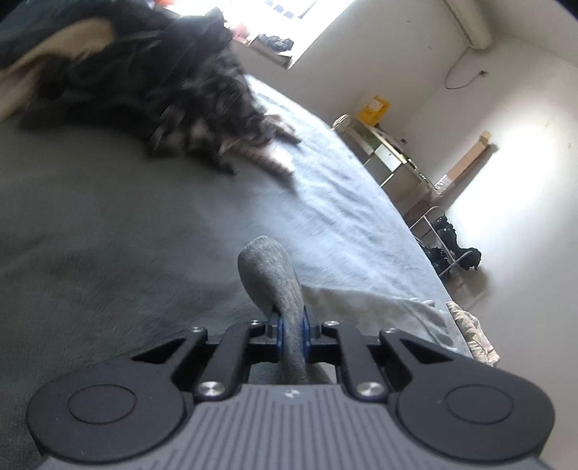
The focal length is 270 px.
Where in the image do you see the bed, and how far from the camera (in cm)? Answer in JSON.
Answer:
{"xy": [108, 224], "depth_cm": 19.6}

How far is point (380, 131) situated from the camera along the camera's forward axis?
6.739ft

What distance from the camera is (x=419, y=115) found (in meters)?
2.174

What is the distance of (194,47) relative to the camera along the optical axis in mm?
299

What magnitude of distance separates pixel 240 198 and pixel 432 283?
0.610 metres

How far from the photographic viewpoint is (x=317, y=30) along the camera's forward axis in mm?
1673

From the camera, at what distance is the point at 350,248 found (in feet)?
1.561

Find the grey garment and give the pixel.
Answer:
[274, 274]

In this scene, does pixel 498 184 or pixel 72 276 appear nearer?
pixel 72 276

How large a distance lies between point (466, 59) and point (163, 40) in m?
2.943

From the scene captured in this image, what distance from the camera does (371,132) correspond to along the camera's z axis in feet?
6.507

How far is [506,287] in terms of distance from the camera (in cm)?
134.4

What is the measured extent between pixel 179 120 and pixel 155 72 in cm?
8.4

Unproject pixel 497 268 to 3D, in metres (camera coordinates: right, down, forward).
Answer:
(1.389, 0.140, 1.425)

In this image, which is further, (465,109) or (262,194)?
(465,109)

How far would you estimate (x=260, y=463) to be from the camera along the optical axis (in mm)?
37

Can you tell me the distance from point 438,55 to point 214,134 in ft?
8.704

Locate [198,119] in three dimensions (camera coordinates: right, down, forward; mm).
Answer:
(-142, -194, 358)
